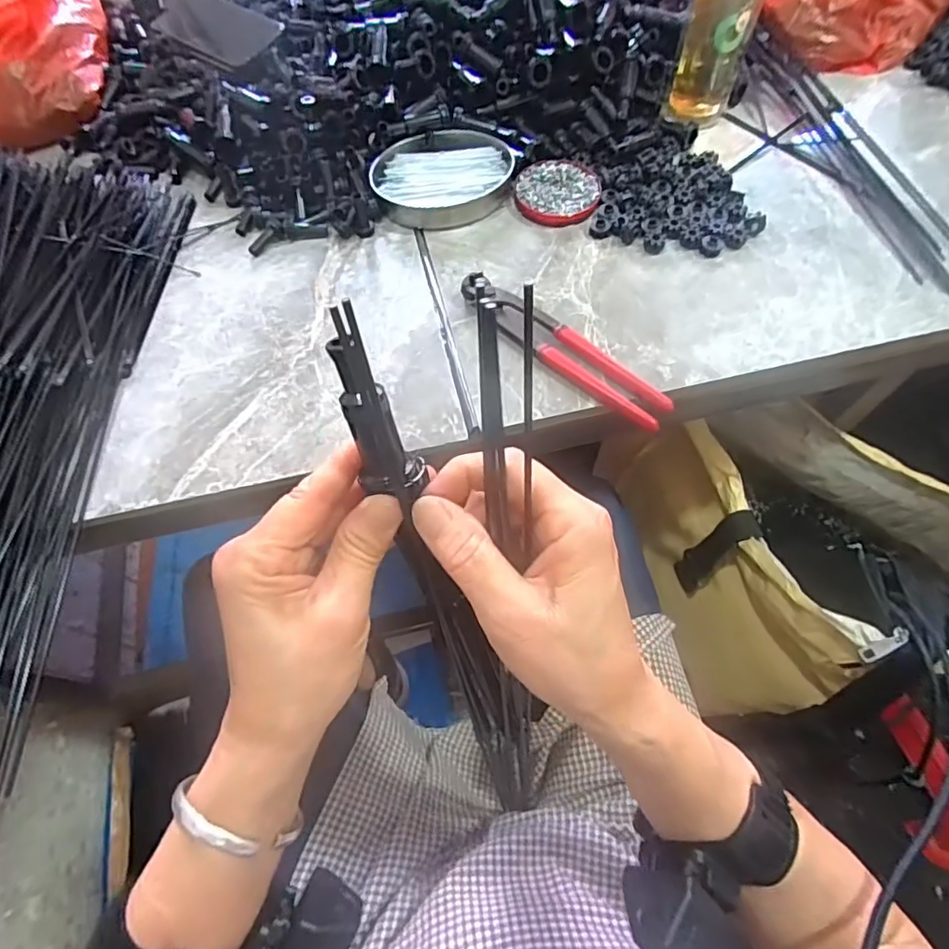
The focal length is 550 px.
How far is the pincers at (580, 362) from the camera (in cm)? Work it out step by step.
Edges: (463, 279), (662, 414)
Actual size ≈ 19.4 cm
Size in the image = sqrt((662 - 463)^2 + (414 - 279)^2) = 240 px
Distance = focal length * actual size / size in the image = 550 * 19.4 / 240 = 44.5 cm
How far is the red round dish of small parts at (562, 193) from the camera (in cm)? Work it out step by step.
Edges: (513, 192), (601, 192)
Actual size ≈ 8.6 cm
Size in the image = 601 - 513 = 88 px
Distance = focal length * actual size / size in the image = 550 * 8.6 / 88 = 53.8 cm
